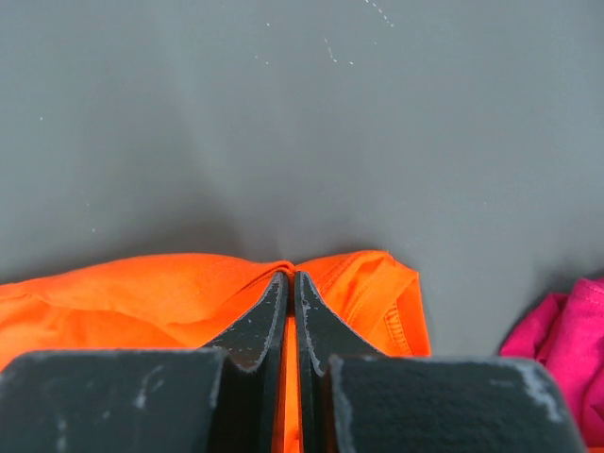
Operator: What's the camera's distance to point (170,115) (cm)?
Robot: 26.4
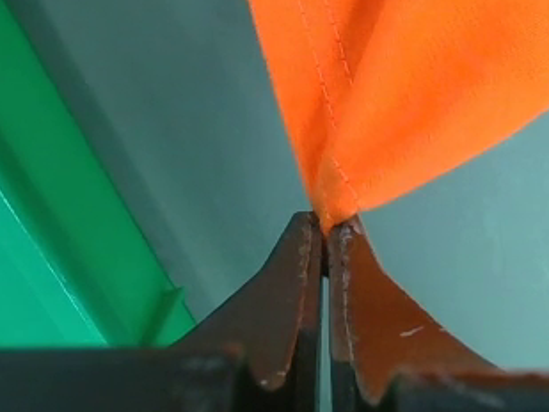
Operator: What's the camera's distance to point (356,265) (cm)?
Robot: 11.2
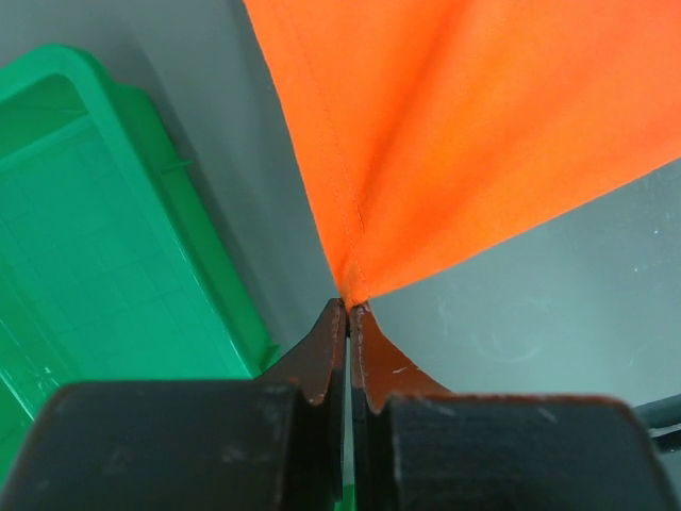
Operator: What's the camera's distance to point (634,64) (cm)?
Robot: 18.7
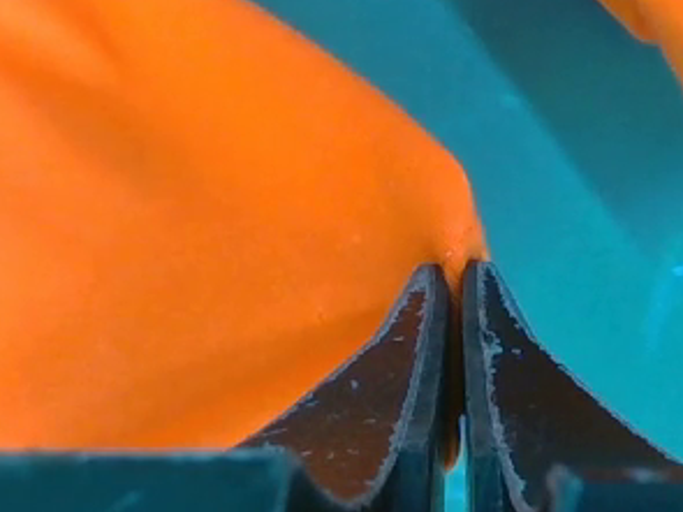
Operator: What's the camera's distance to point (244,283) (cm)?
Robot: 23.0
